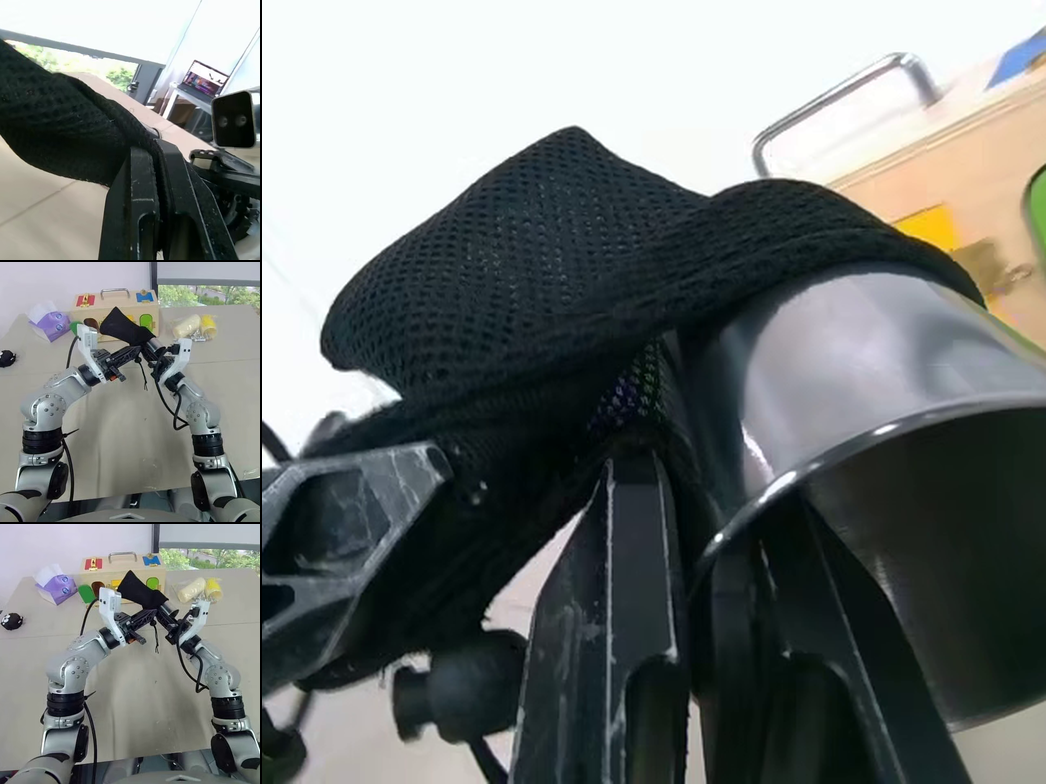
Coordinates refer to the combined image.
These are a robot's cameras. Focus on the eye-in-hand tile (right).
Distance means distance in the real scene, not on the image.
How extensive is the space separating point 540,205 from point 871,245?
5.7 centimetres

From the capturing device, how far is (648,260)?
0.275 ft

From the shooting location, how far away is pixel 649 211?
0.107m

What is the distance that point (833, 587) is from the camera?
6.5 centimetres

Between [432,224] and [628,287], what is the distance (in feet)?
0.159

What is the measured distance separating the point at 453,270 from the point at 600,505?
52 mm

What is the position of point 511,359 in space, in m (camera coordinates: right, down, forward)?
(-0.018, -0.004, 0.078)

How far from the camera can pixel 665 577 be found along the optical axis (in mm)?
64

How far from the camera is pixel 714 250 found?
0.275 ft

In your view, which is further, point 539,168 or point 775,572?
point 539,168

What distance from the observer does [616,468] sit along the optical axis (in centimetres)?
7.4

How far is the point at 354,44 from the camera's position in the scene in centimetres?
77.8

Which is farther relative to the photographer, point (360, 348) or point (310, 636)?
point (360, 348)

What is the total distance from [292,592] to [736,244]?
0.070 metres

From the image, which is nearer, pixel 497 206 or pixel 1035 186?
pixel 497 206

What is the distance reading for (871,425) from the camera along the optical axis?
0.065m

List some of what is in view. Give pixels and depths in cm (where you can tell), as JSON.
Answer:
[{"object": "black drawstring pouch", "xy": [550, 277], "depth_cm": 9.8}, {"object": "metal cup", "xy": [875, 473]}]

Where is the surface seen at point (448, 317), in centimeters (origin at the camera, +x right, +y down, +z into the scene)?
(-3.1, -1.1, 9.5)
